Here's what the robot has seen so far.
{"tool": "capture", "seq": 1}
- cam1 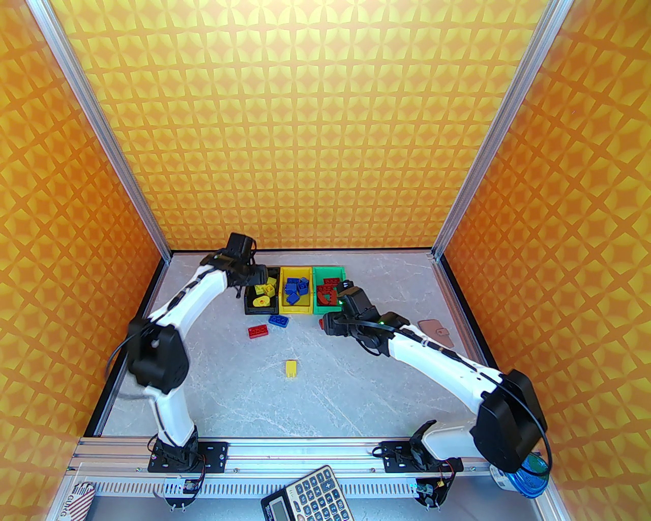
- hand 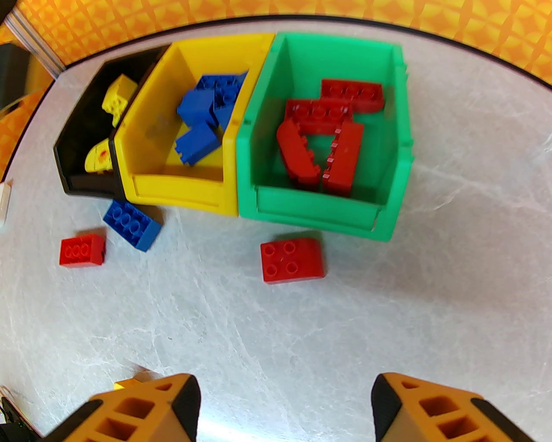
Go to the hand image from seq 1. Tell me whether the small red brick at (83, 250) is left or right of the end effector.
Left for the small red brick at (83, 250).
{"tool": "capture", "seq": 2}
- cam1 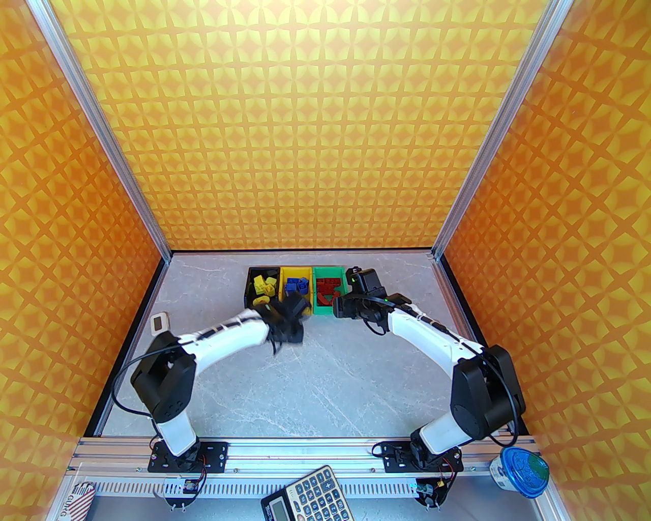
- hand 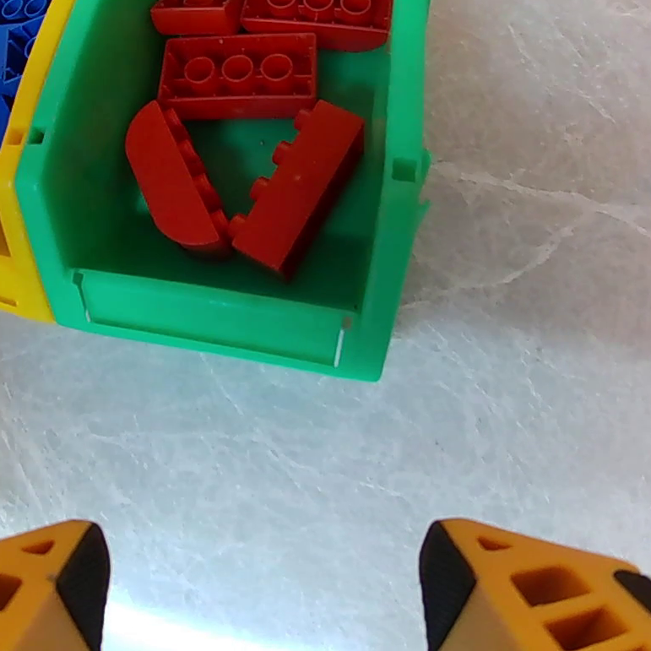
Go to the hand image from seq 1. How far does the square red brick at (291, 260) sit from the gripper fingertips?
The gap is 141mm.
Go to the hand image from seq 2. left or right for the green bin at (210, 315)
For the green bin at (210, 315), it's left.
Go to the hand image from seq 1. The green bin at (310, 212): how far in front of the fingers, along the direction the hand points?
About 141mm, forward only.
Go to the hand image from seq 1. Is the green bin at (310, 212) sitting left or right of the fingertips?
Right.
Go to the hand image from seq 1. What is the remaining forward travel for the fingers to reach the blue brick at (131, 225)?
I'd say 175mm.
